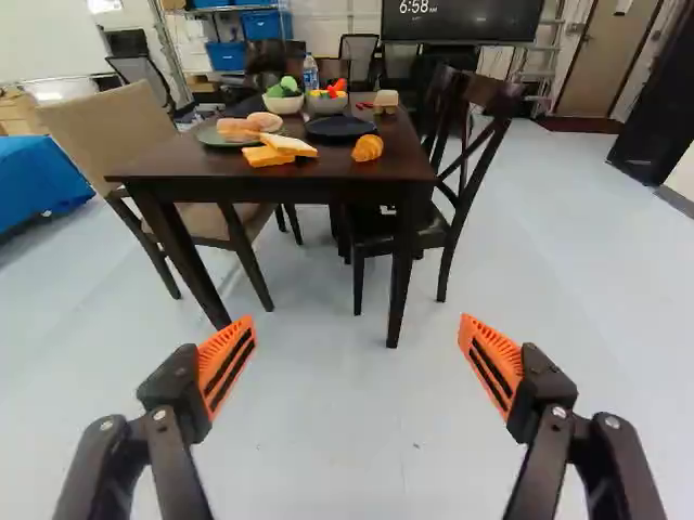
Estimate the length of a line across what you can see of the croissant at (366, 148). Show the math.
Physical span ≈ 8.1 cm
Endpoints: (352, 148), (383, 148)
Span in pixels = 383 − 352 = 31 px
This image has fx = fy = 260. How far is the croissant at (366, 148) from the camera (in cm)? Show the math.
Depth = focal length × physical span / span in pixels = 260 × 8.1 / 31 = 67.9 cm
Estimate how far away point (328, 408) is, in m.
0.872
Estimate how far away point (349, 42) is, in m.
2.607
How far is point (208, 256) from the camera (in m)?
1.456
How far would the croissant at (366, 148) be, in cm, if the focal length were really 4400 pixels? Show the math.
Depth = focal length × physical span / span in pixels = 4400 × 8.1 / 31 = 1149.7 cm
